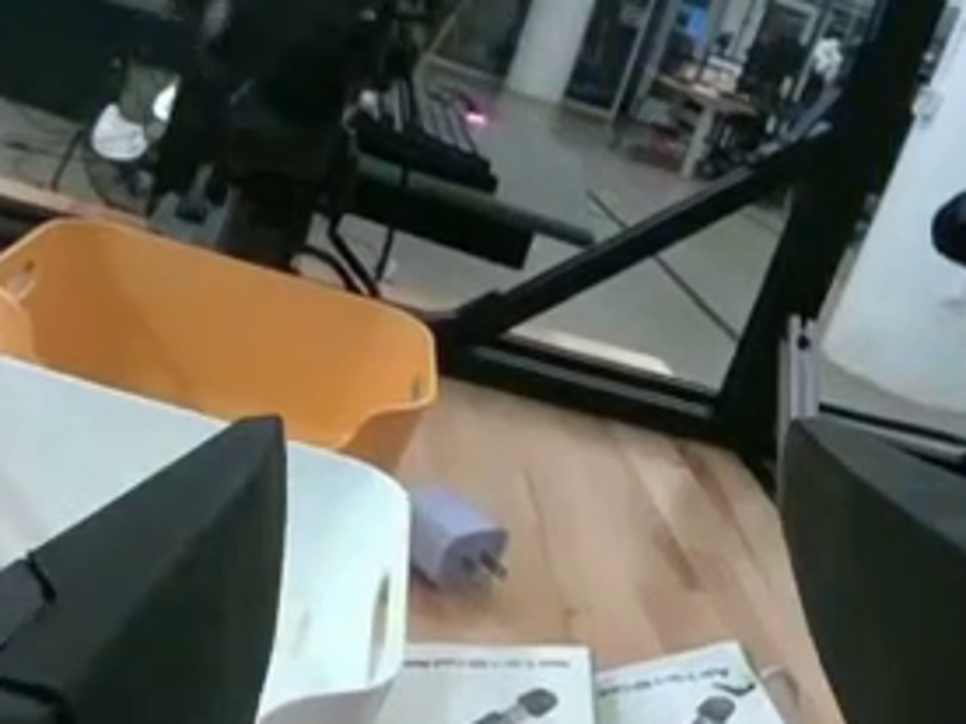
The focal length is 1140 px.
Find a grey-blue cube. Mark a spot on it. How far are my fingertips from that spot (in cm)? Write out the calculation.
Where the fingertips would meet: pixel (542, 469), depth ≈ 11.0 cm
Grey-blue cube: pixel (456, 547), depth ≈ 52.6 cm
Forward = object depth - fingertip depth = 52.6 - 11.0 = 41.6 cm
Right of the fingertips ≈ -0.1 cm
Down from the fingertips ≈ 10.9 cm
Total distance = √(forward² + right² + down²) = √(41.6² + (-0.1)² + 10.9²) = 43.0 cm
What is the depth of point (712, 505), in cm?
68.5
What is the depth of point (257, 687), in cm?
9.4
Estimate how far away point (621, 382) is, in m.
0.815
